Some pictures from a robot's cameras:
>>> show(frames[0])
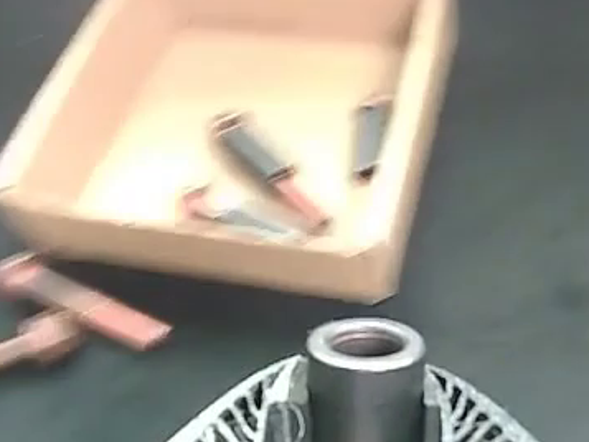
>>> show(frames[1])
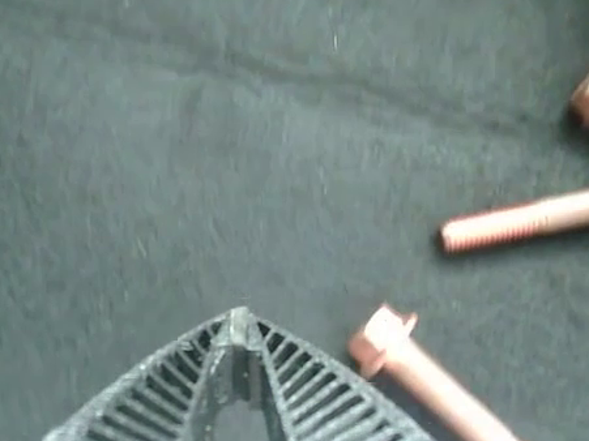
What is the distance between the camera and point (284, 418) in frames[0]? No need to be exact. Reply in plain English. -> Looking through the camera, point (284, 418) in frames[0] is about 0.12 meters away.
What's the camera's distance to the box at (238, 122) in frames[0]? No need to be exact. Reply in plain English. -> The distance from the camera to the box at (238, 122) in frames[0] comes out to 0.35 meters.
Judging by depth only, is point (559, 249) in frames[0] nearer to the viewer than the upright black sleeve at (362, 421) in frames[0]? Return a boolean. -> False
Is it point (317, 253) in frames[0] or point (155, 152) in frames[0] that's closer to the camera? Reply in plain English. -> Comparing point (317, 253) in frames[0] and point (155, 152) in frames[0], the smaller distance from the camera belongs to point (317, 253) in frames[0].
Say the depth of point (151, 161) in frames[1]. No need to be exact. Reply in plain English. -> The depth of point (151, 161) in frames[1] is 0.17 meters.
